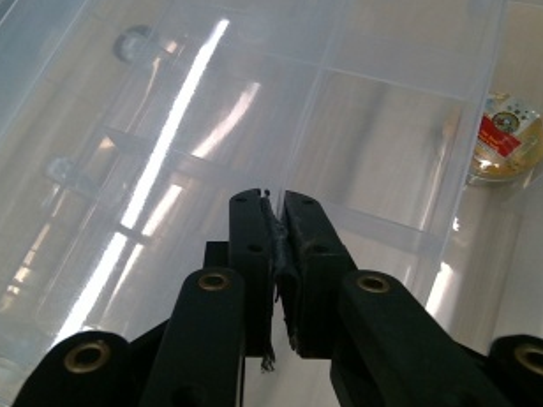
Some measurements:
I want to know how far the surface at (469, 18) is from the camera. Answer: 0.366 meters
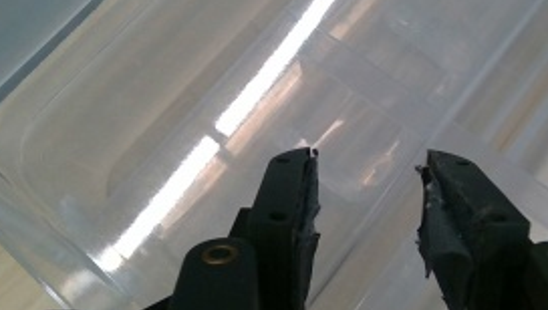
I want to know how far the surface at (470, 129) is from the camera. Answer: 0.263 meters
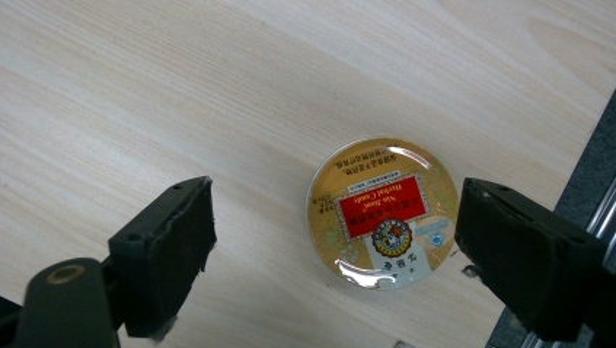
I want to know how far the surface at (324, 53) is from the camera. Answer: 0.166 meters
